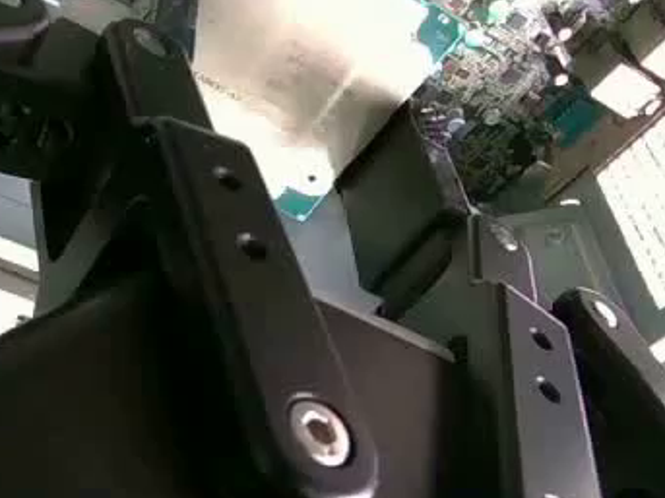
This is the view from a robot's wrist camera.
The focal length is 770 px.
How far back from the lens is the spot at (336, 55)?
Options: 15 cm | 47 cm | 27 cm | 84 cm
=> 15 cm
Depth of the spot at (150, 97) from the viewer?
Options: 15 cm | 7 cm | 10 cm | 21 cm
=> 10 cm
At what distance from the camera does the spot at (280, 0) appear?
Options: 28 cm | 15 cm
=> 15 cm
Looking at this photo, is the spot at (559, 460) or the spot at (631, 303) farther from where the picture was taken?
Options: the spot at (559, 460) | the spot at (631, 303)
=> the spot at (631, 303)
